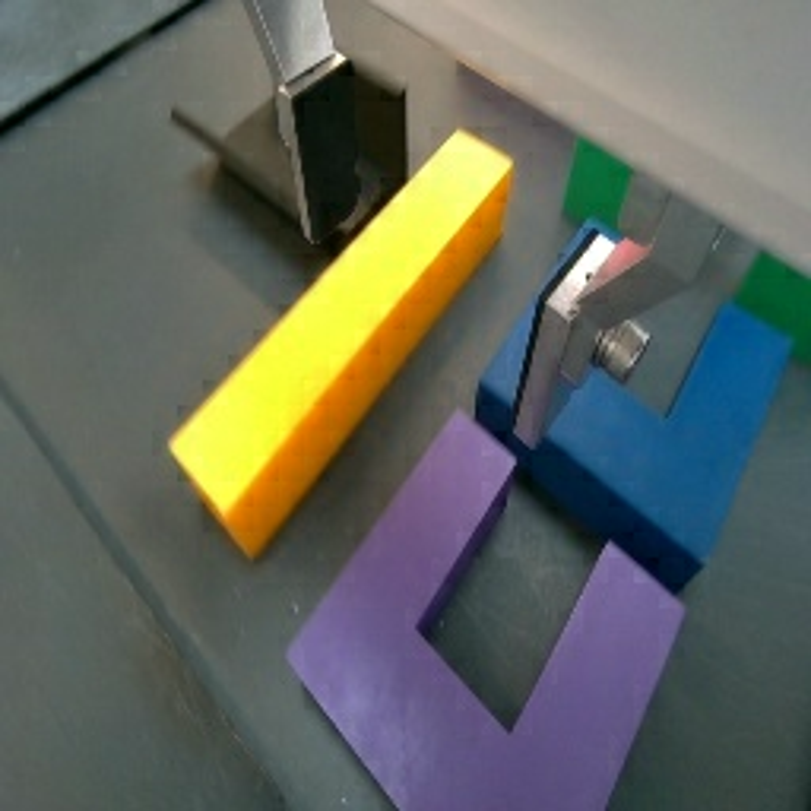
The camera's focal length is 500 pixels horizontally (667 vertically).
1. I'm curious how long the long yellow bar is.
20 cm.
